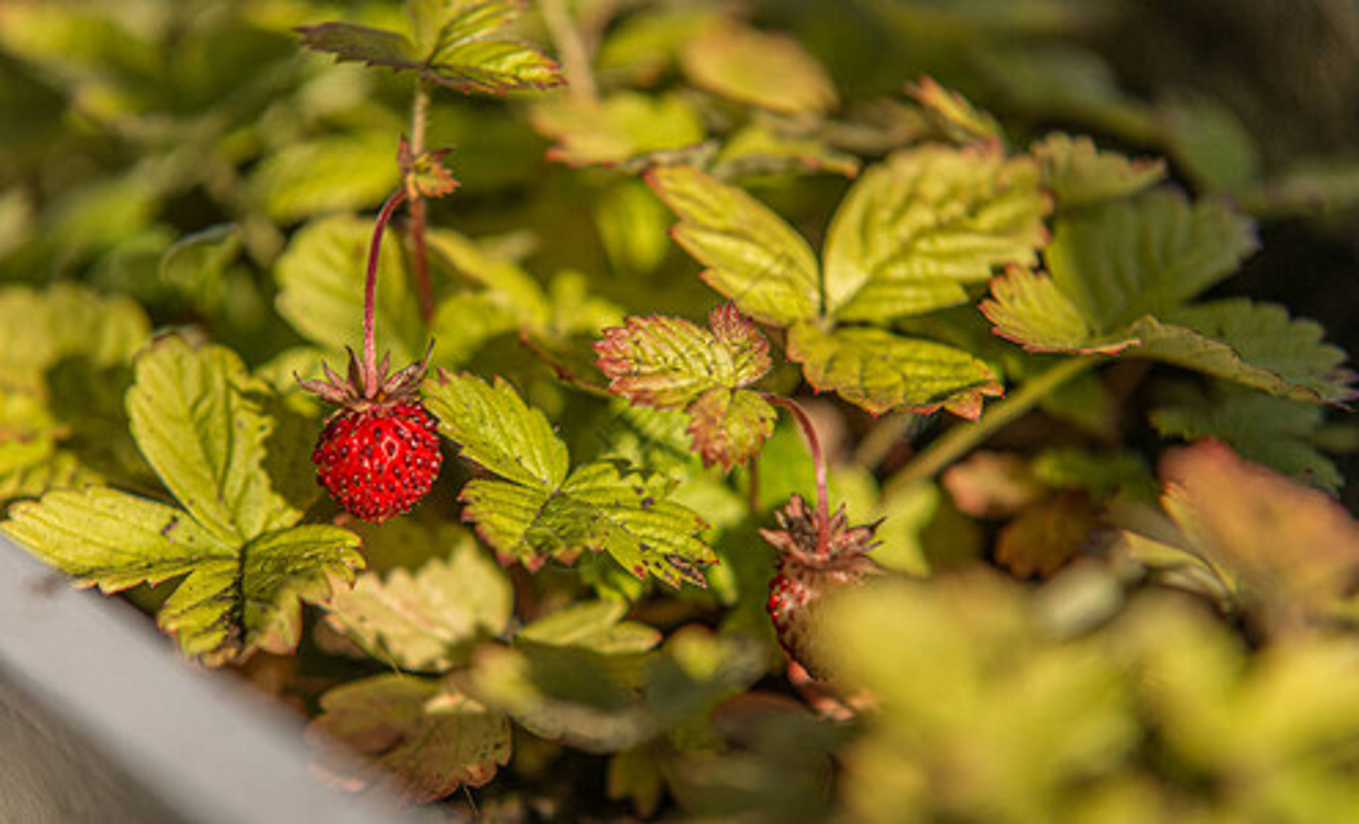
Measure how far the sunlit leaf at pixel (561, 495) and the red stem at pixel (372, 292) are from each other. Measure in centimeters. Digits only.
2.4
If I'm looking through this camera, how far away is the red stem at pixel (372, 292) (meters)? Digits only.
0.130
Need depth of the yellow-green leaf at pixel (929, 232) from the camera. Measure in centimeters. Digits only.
15.2
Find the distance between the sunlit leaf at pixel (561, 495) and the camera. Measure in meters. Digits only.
0.131
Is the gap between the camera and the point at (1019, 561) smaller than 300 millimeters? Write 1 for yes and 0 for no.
1
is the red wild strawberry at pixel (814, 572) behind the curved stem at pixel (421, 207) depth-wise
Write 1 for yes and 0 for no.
0
